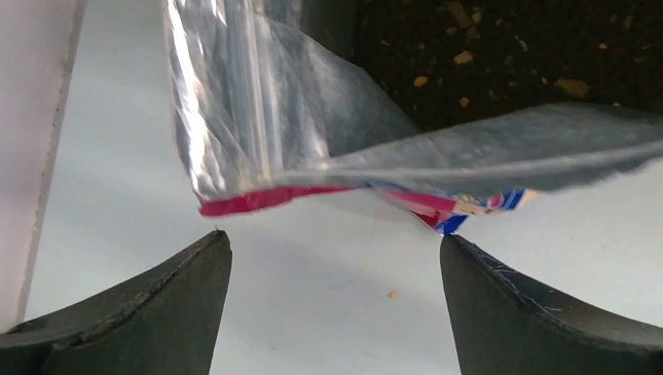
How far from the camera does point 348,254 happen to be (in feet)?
1.409

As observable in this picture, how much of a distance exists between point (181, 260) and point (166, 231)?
0.410m

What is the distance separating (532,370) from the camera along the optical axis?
0.079 meters

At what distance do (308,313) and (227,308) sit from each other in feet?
0.312

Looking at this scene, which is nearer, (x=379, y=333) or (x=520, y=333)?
(x=520, y=333)

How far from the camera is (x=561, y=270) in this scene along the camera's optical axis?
36.9 cm

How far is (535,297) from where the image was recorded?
0.090 metres

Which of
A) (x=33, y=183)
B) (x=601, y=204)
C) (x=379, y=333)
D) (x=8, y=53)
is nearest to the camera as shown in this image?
(x=601, y=204)

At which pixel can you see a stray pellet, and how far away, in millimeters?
[394,294], 418 millimeters

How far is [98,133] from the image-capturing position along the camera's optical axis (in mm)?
518

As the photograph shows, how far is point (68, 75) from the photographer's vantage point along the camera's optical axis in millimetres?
533

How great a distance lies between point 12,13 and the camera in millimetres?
467

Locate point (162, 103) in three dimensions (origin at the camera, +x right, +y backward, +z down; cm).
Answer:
(-18.4, -48.5, -9.2)

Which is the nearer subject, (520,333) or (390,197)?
(520,333)

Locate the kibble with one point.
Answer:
(516, 26)

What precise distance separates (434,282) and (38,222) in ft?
1.630

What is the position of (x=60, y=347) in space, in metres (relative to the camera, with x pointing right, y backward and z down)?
(-0.037, -0.060, 0.022)

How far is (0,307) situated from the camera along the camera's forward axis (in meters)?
0.576

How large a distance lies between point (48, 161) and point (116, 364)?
1.887 ft
